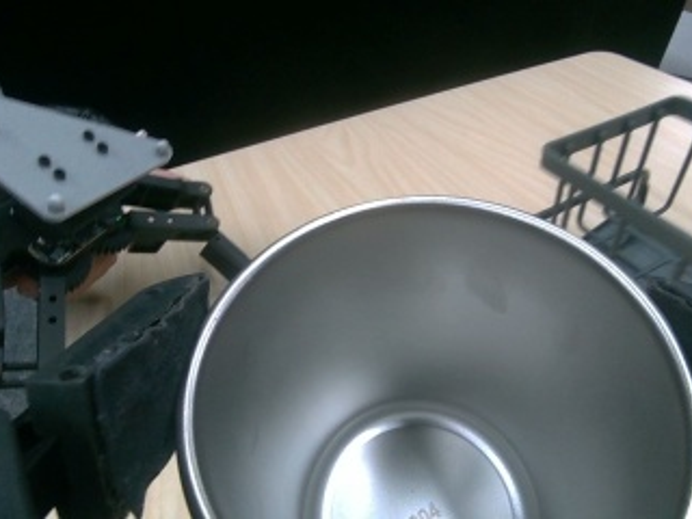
**How much distance separates the camera from pixel (169, 52)?**
Somewhere near 0.752 meters.

**How much distance separates the camera from pixel (70, 312)?**
Somewhere near 0.306 meters.

**How much distance separates the camera from pixel (178, 193)?**
Somewhere near 0.279 meters.

**How much distance separates the camera from pixel (366, 141)?**
Somewhere near 0.425 meters.

**How much distance separates the camera from pixel (478, 70)?**
Somewhere near 1.061 meters.

